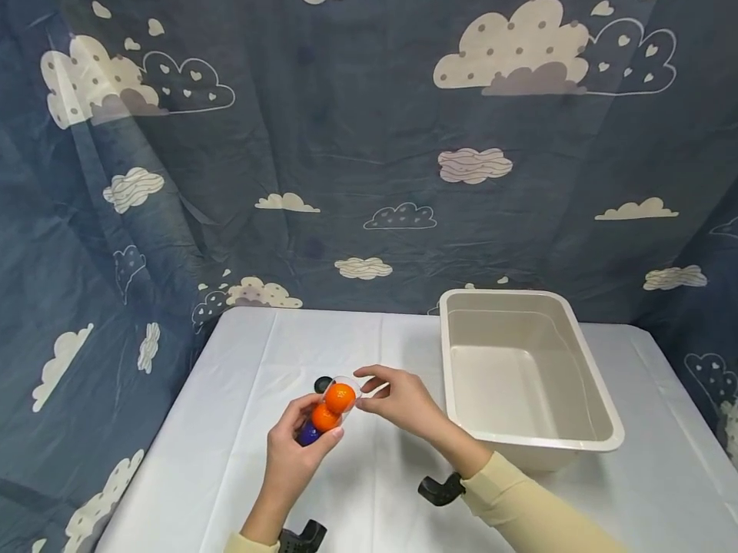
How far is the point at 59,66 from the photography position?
47.1 cm

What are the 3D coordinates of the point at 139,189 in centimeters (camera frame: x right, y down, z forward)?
(-40.6, -17.2, 63.1)

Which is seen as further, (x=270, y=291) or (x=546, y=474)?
(x=270, y=291)

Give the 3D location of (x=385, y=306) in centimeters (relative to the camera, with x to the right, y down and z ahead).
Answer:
(3.9, 8.0, 90.3)

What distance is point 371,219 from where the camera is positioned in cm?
71.5

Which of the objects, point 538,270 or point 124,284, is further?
point 538,270

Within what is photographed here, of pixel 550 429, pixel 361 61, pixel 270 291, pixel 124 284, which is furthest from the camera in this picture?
pixel 270 291

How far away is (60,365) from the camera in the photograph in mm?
428

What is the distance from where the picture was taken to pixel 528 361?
30.63 inches

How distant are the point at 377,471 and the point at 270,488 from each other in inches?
9.63

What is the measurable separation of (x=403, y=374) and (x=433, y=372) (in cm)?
27.1

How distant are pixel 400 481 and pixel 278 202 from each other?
1.947 ft

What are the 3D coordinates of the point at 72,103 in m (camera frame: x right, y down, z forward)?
(-0.417, -0.272, 0.495)

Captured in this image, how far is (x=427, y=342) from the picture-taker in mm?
842

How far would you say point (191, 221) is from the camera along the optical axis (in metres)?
0.72

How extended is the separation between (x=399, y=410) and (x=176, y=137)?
58.9 cm

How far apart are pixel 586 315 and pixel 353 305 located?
51.7cm

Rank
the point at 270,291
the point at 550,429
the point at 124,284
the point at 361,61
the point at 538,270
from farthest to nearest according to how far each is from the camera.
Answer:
the point at 270,291
the point at 538,270
the point at 550,429
the point at 124,284
the point at 361,61

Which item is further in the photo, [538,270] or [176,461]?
[538,270]

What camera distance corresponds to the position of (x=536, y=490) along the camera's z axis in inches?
17.31

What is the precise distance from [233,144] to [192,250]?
27.9cm

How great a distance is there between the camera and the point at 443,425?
1.589ft

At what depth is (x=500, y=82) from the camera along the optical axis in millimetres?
543
